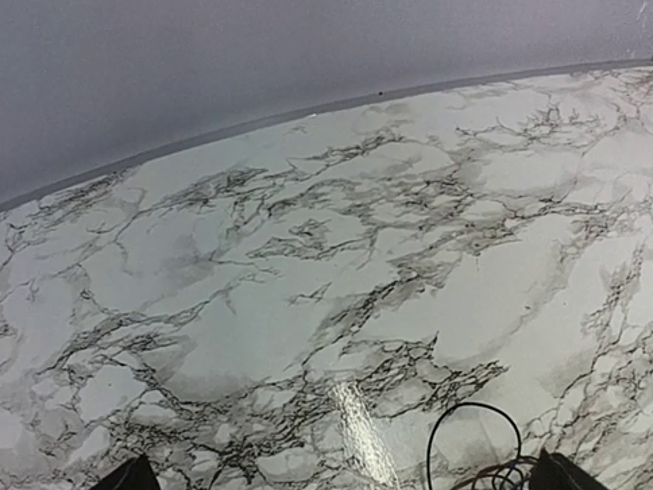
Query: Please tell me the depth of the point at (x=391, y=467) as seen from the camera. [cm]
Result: About 26.4cm
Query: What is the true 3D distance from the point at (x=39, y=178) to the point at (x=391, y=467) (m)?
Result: About 0.466m
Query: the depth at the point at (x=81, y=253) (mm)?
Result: About 382mm
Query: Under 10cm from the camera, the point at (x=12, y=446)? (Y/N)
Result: N
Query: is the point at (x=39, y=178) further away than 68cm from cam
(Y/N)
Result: N
